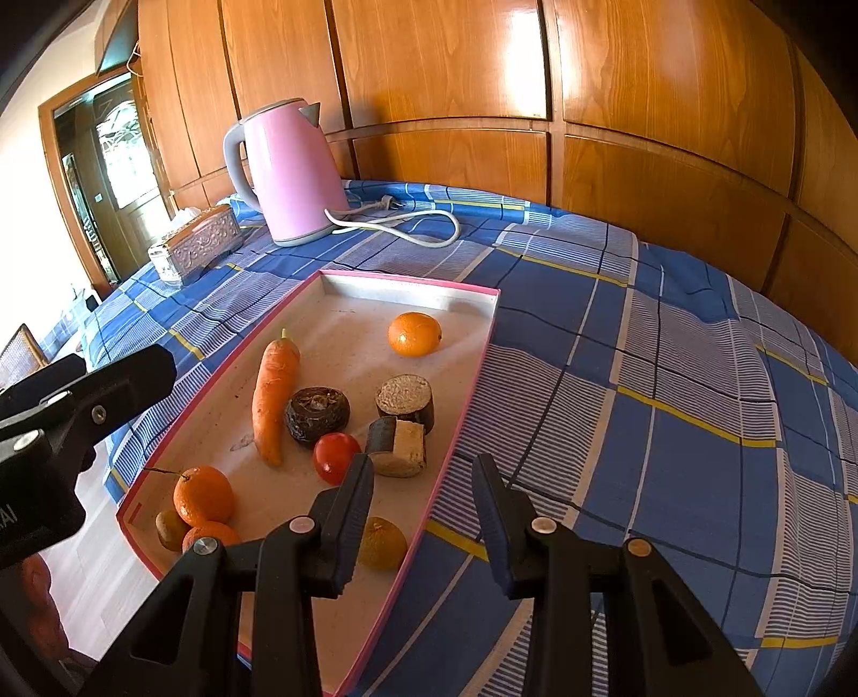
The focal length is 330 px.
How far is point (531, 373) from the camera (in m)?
0.233
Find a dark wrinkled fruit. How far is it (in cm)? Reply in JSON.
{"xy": [317, 409], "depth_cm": 19.7}
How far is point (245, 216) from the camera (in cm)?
70.3
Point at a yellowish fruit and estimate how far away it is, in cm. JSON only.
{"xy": [382, 543], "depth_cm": 13.9}
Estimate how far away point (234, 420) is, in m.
0.223
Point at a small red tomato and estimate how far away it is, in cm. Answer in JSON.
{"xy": [335, 457], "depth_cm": 17.4}
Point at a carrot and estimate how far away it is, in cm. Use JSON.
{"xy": [275, 394], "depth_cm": 21.0}
